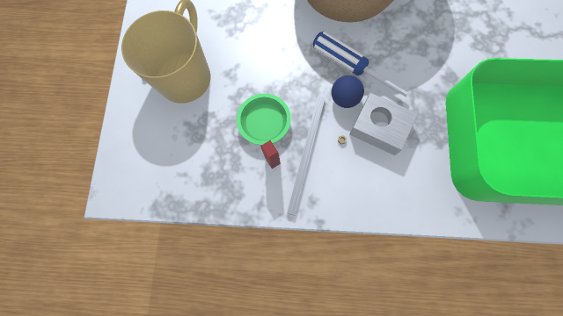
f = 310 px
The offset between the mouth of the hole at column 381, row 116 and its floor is 1.5 cm.
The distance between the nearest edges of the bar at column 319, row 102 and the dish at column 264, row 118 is 2.4 cm.
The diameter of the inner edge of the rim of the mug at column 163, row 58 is 8.1 cm.
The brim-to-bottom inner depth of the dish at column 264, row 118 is 1.2 cm.
